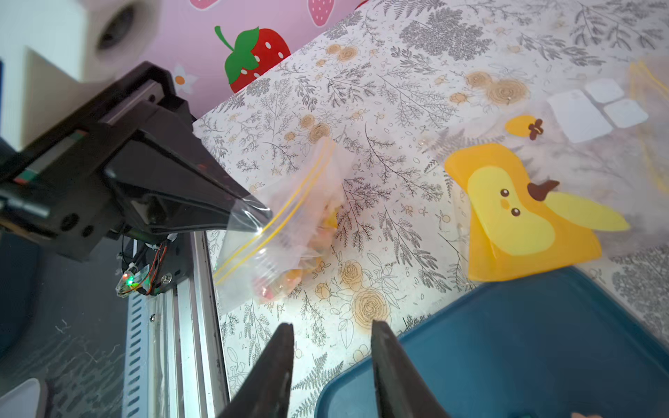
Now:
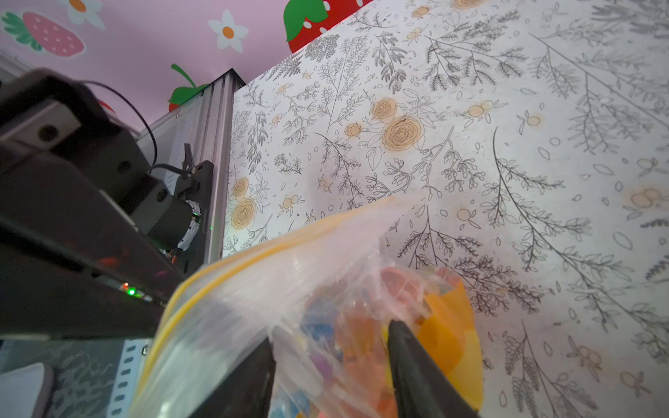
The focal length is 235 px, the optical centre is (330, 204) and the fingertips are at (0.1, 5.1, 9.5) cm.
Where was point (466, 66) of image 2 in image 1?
[348, 93]
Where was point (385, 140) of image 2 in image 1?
[310, 138]
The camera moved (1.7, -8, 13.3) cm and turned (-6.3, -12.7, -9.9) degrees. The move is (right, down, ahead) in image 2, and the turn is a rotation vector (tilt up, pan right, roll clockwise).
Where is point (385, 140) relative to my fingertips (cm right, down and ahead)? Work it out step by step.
Match in image 1: (310, 138)
Lens distortion: small, but non-square pixels can throw off triangulation
Estimated depth ≈ 24.0 cm
Right of the camera ≈ 5.6 cm
Down from the camera ≈ -6.1 cm
From the fingertips = (right, down, depth) - fingertips = (5.6, -6.1, 24.0) - (0.1, 5.1, 9.5) = (5.5, -11.2, 14.5) cm
Would closing now pinch that exact spot? no
